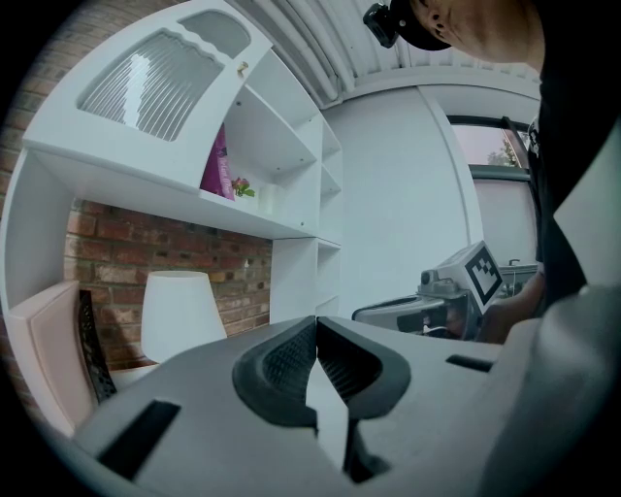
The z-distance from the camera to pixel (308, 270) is 535 mm.
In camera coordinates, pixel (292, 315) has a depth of 546 mm.
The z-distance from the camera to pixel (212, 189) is 311 mm.
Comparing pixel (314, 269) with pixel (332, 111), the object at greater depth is pixel (332, 111).
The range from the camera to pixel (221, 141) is 281 mm.
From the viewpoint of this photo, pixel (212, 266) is 477 mm away.
